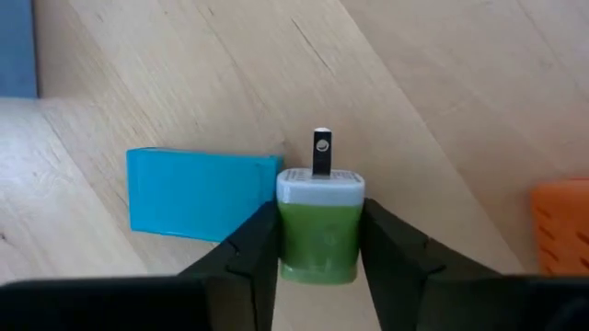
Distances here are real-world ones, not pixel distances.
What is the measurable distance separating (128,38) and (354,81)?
0.329 feet

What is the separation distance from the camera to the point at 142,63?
0.13 m

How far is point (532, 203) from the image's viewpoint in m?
0.11

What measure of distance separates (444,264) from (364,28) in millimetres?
87

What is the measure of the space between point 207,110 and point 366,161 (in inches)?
2.75

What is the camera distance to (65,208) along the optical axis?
149 mm

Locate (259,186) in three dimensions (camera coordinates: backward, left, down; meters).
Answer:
(-0.111, 0.013, 0.008)

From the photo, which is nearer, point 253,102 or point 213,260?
point 213,260

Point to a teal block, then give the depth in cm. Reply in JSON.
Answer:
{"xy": [204, 194], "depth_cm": 11.5}

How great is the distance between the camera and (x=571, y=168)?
0.341 ft

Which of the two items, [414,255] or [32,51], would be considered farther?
[32,51]

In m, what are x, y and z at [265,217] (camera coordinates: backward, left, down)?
(-0.089, 0.008, 0.016)

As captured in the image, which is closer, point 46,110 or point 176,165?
point 176,165

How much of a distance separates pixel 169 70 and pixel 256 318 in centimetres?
10.8

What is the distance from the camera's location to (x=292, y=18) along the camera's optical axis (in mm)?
116

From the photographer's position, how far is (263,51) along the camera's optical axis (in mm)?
120

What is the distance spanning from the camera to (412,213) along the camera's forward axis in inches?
4.58

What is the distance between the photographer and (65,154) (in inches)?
5.71
